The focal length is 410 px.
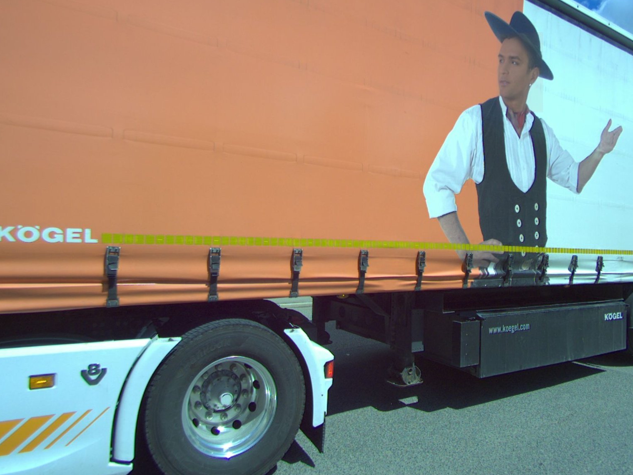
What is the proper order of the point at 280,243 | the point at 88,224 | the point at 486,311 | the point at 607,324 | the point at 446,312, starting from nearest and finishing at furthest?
the point at 88,224
the point at 280,243
the point at 486,311
the point at 446,312
the point at 607,324

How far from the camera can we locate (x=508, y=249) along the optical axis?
3909mm

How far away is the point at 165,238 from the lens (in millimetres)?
2204

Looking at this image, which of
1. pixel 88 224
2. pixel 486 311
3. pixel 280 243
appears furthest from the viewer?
pixel 486 311

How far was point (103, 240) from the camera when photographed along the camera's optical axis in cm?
212

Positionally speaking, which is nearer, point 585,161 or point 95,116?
point 95,116

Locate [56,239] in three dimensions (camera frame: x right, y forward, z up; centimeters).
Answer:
(-141, 222, -1)

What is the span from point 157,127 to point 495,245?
3.04 meters

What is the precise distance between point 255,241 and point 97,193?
1.12 metres

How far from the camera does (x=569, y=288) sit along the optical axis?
5.33 meters

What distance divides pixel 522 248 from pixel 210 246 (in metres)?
3.08

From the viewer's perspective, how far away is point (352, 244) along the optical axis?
2.92 m

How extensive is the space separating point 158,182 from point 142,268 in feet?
1.51

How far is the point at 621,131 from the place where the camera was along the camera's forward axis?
4.95 meters

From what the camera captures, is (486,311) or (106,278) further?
(486,311)

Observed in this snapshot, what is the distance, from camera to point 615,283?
544 centimetres

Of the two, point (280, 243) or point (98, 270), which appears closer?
point (98, 270)

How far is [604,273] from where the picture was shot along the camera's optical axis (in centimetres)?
473

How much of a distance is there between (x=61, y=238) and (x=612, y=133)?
5.73 m

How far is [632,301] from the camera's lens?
518 centimetres

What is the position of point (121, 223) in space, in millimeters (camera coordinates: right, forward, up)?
(-1026, 2155, 71)

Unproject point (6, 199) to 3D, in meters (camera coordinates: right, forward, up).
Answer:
(-1.67, 2.21, 0.19)

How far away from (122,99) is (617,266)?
18.0 ft
